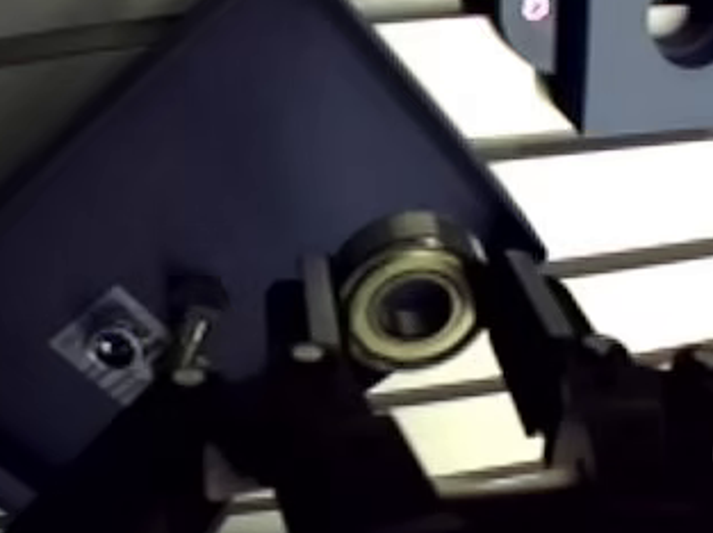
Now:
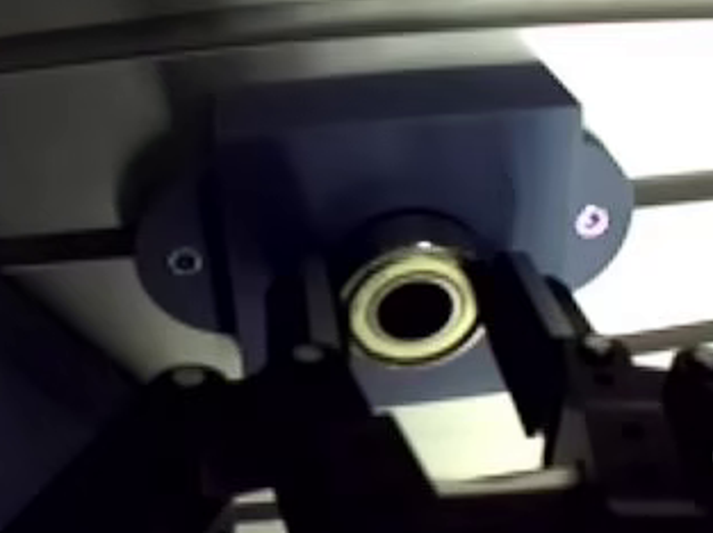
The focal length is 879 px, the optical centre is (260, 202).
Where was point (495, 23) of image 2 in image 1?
out of view
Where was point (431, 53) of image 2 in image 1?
out of view
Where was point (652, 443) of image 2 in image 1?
on the gripper
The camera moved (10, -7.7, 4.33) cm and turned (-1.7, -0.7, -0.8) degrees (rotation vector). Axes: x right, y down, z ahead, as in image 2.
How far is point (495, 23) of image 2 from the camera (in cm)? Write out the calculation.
Match in image 1: out of view, so can't triangulate
Depth by eye: about 18.7 cm
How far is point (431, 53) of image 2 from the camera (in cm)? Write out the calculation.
Match in image 1: out of view, so can't triangulate
Depth by eye: about 18.7 cm
